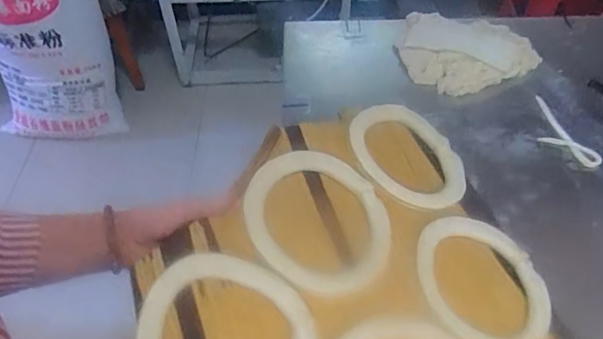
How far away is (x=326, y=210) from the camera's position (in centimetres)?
55.2

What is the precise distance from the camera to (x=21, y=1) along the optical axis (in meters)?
1.524

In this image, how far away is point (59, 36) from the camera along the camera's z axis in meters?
1.599

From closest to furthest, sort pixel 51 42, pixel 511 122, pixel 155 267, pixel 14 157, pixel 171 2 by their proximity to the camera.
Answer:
pixel 155 267 < pixel 511 122 < pixel 51 42 < pixel 171 2 < pixel 14 157

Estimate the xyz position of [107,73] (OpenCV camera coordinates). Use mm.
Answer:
(-676, -336, 1750)

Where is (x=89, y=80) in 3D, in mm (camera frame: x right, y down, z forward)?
(-723, -303, 1715)

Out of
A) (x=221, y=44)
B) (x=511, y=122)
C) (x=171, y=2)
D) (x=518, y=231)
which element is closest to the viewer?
(x=518, y=231)

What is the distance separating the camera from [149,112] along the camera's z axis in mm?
2162

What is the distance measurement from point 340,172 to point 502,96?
39.2cm

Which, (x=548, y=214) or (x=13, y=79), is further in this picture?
(x=13, y=79)

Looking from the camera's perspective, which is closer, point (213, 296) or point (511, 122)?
point (213, 296)

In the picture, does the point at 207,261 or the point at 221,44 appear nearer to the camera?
the point at 207,261

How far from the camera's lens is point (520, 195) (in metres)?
0.691

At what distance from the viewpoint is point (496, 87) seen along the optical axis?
828 millimetres

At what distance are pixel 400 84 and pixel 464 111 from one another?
0.126 m

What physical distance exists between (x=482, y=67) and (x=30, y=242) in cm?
70.3

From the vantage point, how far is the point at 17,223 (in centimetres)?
43.8

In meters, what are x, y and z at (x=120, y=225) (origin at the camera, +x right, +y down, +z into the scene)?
(-0.177, 0.055, 0.490)

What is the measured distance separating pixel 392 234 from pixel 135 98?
1814 millimetres

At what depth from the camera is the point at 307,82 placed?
1059 millimetres

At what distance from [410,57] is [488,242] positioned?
389 millimetres

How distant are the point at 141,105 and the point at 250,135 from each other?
500 millimetres

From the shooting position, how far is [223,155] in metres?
2.144
